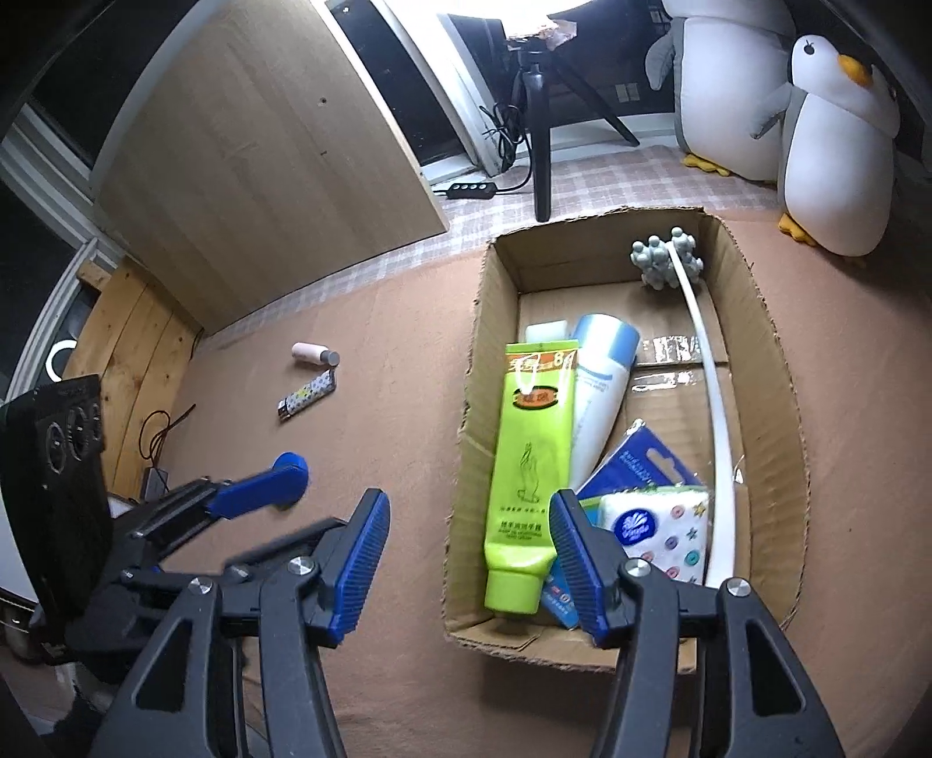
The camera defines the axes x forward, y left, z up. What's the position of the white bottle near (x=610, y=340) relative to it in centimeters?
[20.7, -8.8, 3.9]
